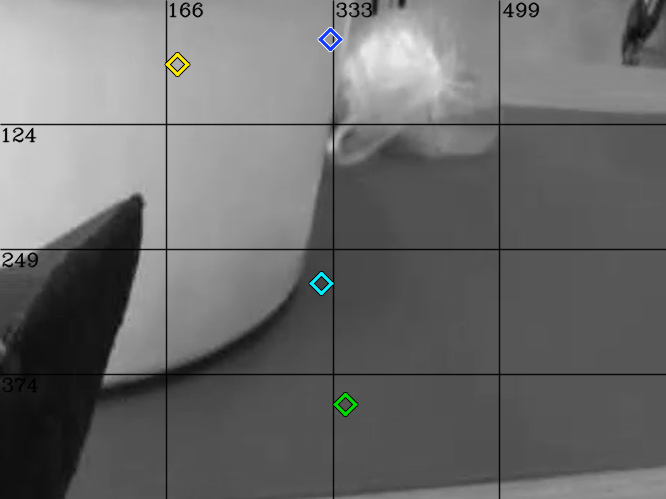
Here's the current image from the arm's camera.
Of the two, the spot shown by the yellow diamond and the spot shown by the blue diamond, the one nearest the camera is the spot shown by the yellow diamond.
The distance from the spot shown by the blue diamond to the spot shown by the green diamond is 8.3 centimetres.
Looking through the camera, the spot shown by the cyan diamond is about 27.6 centimetres away.
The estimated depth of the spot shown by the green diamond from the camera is 21.3 centimetres.
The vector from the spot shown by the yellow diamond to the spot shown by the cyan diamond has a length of 11.8 centimetres.
